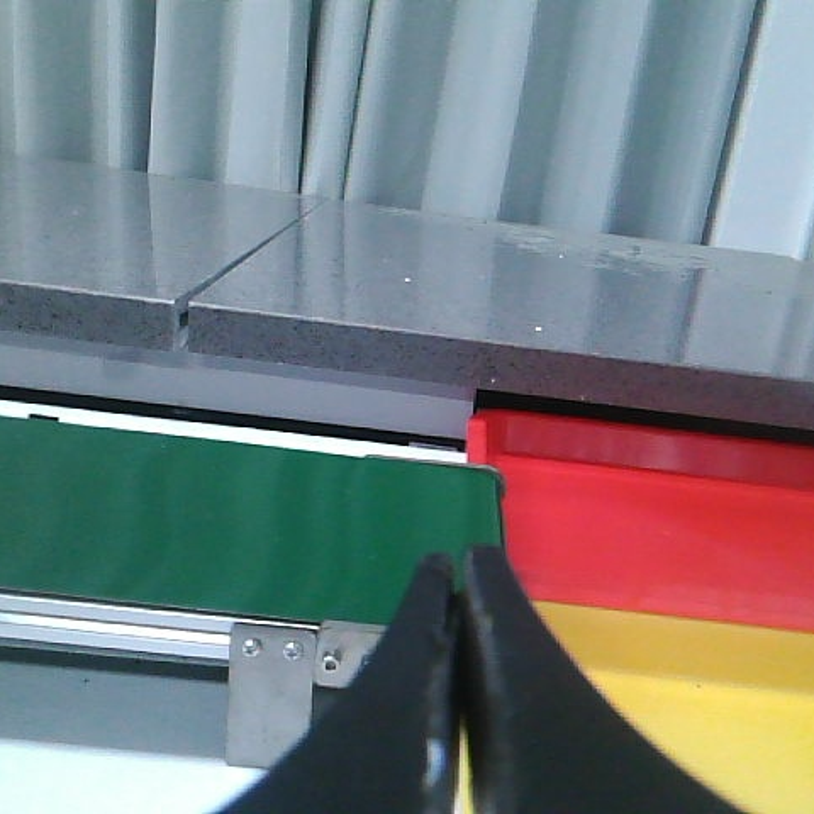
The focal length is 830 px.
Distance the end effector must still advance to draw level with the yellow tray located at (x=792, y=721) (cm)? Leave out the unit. 22.5
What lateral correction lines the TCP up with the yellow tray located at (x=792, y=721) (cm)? right 15.7
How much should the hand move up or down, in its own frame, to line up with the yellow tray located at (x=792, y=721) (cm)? down 22.1
